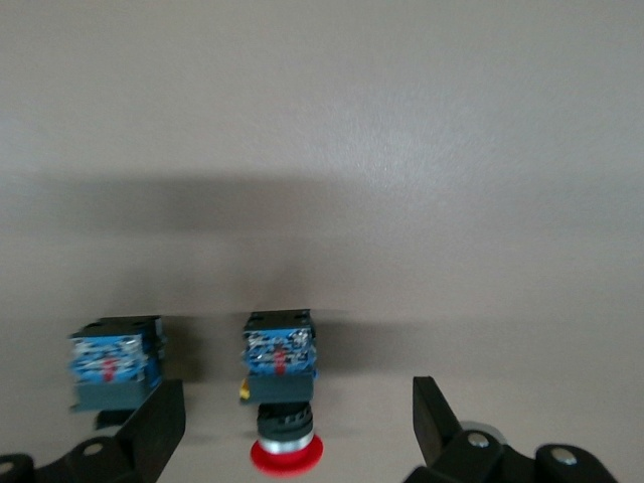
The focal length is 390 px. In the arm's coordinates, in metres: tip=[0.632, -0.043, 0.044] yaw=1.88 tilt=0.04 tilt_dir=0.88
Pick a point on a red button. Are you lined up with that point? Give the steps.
Red button: pixel (281, 403)
Going straight down, the gripper lands at: (300, 355)
Gap right in the image ≈ -0.010 m
Gap up in the image ≈ -0.025 m
Image right, in the arm's axes = (cos(yaw), sin(yaw)) = (cos(1.88), sin(1.88)) = (-0.304, 0.953)
Image up, in the arm's axes = (-sin(yaw), cos(yaw)) = (-0.953, -0.304)
Move = gap right × image right + gap up × image up = -0.010 × (-0.304, 0.953) + (-0.025) × (-0.953, -0.304) = (0.027, -0.002) m
Goal = tip + move = (0.632, -0.043) + (0.027, -0.002) = (0.659, -0.045) m
Length of the move = √(0.027² + (-0.002)²) = 0.027 m
Lined up (within 0.02 m)? 0.027 ≥ 0.02, so no
